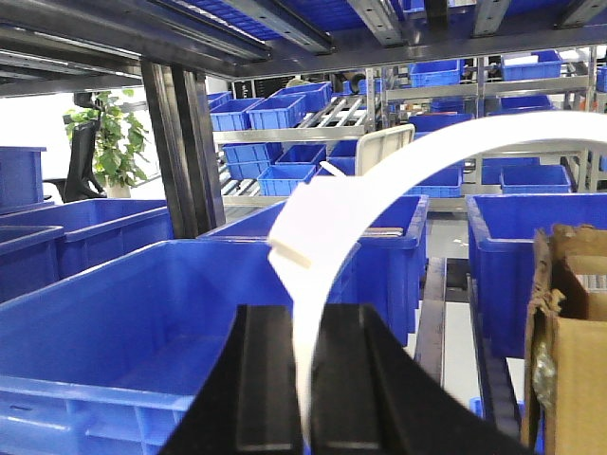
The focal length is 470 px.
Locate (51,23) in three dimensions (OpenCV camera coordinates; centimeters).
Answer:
(-30.9, -23.9, 58.8)

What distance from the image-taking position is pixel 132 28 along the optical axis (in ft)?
2.23

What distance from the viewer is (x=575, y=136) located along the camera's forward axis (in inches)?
4.34

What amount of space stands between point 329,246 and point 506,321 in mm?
600

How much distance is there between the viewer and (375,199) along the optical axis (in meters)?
0.11

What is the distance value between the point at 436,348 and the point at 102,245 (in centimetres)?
65.5

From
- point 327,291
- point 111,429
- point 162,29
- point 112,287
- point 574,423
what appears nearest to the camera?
point 327,291

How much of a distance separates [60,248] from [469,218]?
712 mm

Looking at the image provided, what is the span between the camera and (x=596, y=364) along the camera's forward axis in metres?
0.31

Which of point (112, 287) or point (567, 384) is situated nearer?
point (567, 384)

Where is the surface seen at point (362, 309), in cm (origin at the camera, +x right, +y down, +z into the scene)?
(1.5, 2.3, 11.4)

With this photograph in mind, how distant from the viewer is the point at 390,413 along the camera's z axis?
0.250 ft

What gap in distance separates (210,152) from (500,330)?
1.985ft

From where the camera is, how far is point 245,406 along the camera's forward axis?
0.08 meters

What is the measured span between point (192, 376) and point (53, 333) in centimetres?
18.4

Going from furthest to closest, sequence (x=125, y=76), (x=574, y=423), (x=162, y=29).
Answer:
1. (x=125, y=76)
2. (x=162, y=29)
3. (x=574, y=423)

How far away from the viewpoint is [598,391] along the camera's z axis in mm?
318

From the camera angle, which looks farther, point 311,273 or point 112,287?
point 112,287

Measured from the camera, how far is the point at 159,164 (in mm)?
872

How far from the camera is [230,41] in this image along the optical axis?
2.768ft

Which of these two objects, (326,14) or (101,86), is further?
(101,86)

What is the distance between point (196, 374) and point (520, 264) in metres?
0.44

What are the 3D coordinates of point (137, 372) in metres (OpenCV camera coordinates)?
(-0.221, 0.213, 0.641)
